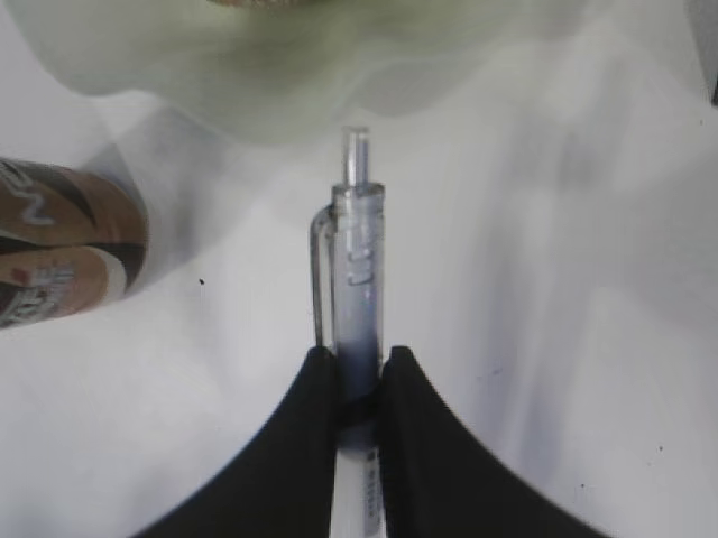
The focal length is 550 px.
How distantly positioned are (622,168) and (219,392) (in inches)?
7.09

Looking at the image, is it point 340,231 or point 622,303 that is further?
point 622,303

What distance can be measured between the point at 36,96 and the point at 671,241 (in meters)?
0.264

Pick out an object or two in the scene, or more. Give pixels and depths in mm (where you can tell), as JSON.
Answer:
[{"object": "coffee", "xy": [56, 241], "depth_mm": 178}, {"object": "plate", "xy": [282, 77], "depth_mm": 213}, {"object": "clear pen", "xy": [356, 279]}]

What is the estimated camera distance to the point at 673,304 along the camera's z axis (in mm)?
196

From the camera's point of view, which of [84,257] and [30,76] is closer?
[84,257]

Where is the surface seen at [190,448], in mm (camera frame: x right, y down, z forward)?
(-73, 86, 236)

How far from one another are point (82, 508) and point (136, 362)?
7.2 centimetres

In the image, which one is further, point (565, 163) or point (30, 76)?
point (30, 76)

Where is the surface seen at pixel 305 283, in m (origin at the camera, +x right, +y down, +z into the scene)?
(-0.022, 0.015, 0.223)

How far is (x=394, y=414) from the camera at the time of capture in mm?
91

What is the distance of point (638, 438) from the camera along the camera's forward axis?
20.0 cm

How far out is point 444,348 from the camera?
0.697 feet

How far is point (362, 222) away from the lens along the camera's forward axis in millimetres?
105

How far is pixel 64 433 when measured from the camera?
0.248 m

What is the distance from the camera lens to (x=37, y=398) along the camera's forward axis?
0.251m

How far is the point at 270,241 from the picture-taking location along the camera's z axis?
0.225 meters

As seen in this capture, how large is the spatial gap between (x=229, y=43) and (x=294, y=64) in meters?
0.025
